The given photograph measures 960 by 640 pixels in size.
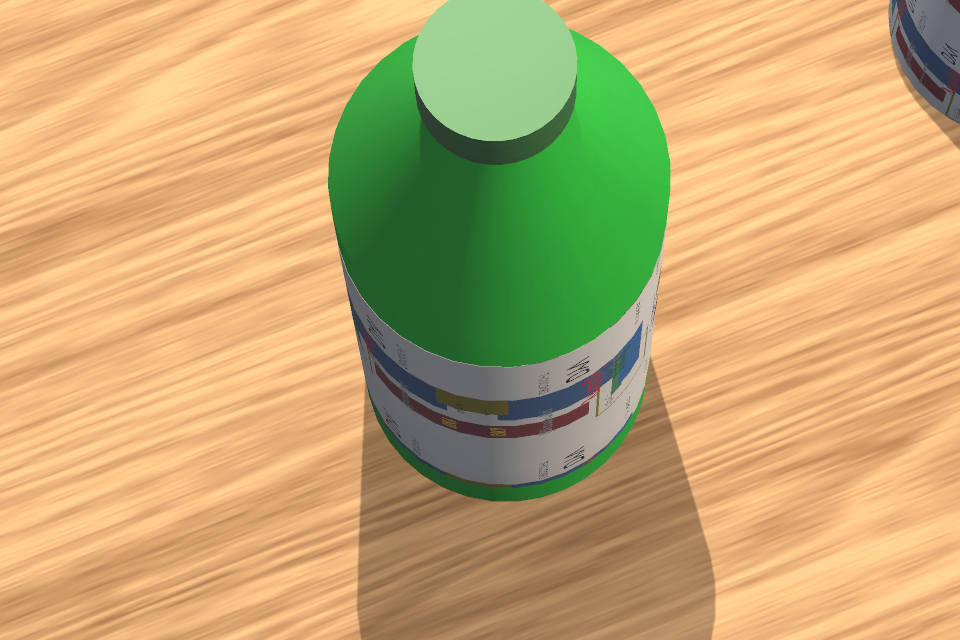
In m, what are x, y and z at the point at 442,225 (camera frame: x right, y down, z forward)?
(-0.007, -0.018, 0.595)

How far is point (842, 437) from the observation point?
29.68 inches

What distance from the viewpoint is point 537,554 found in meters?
0.747

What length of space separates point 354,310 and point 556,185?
0.092 metres

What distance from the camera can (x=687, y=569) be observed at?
29.35 inches

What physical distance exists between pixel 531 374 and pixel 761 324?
0.135 meters

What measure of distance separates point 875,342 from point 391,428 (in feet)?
0.401

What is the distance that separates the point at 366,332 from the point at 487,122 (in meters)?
0.115

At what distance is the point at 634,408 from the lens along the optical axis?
2.422 ft

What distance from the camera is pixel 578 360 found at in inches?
25.34

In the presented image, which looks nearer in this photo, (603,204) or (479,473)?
(603,204)

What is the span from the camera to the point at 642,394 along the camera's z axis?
74.8cm

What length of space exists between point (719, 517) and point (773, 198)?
0.082 metres

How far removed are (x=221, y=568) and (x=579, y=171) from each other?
0.644 ft

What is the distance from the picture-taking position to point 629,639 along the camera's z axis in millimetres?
741

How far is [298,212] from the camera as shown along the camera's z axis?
77.3 cm

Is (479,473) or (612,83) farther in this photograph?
(479,473)

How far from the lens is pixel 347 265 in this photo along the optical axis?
633mm

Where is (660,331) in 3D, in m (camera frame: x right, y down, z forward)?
(0.044, 0.003, 0.762)

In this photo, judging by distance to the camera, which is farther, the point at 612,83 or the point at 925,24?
the point at 925,24

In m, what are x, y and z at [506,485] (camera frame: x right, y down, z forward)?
(0.006, 0.039, 0.734)
